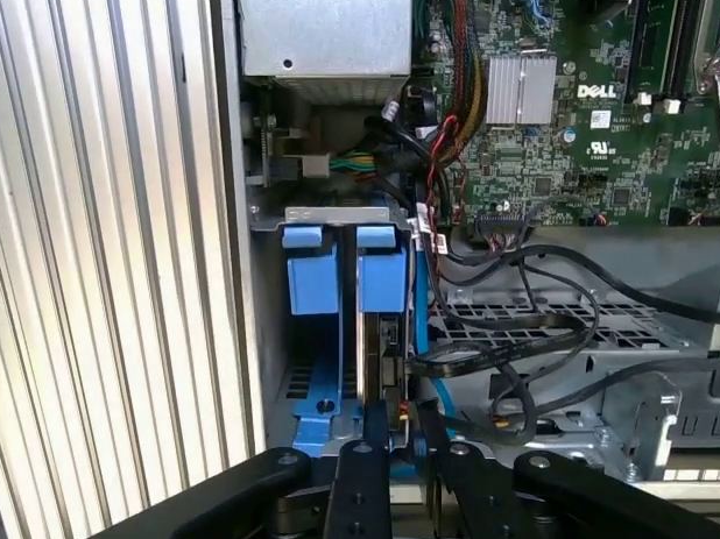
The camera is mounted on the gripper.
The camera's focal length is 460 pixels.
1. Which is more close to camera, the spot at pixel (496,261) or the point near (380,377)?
Between the spot at pixel (496,261) and the point near (380,377), the lens is nearest to the point near (380,377).
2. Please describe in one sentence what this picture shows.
The picture shows the open interior of a desktop computer, with a black gripper reaching in towards the drive bay beside a pale ridged surface.
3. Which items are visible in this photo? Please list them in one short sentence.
The photo shows a circuit board, cables, drive caddies, a metal case, a ridged panel and black gripper fingers.
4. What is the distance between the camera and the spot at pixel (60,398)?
In camera coordinates, the spot at pixel (60,398) has a depth of 373 mm.
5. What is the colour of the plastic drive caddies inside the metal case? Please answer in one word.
Blue
